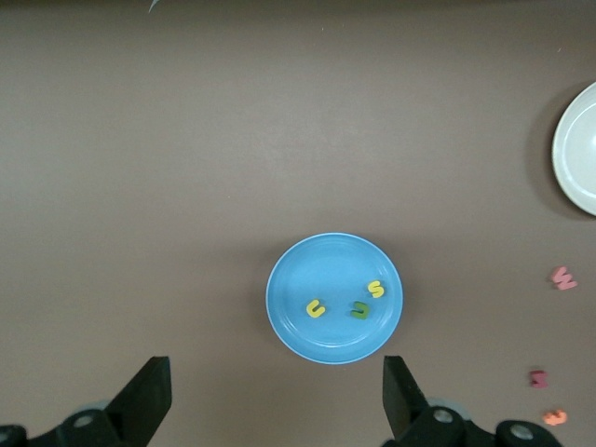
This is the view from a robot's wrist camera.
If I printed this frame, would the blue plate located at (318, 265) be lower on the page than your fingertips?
No.
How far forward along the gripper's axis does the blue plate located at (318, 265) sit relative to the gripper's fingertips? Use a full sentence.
Looking down the gripper's axis, the fingertips are behind the blue plate located at (318, 265) by 37.1 centimeters.
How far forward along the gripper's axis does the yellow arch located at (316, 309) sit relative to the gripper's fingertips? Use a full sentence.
Looking down the gripper's axis, the fingertips are behind the yellow arch located at (316, 309) by 37.0 centimeters.
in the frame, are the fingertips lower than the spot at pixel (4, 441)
No.
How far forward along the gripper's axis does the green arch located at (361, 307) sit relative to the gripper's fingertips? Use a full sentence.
Looking down the gripper's axis, the fingertips are behind the green arch located at (361, 307) by 36.6 centimeters.
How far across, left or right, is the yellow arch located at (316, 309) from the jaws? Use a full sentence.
Lining my fingers up with the yellow arch located at (316, 309) takes a sideways move of 3.3 centimeters to the right.
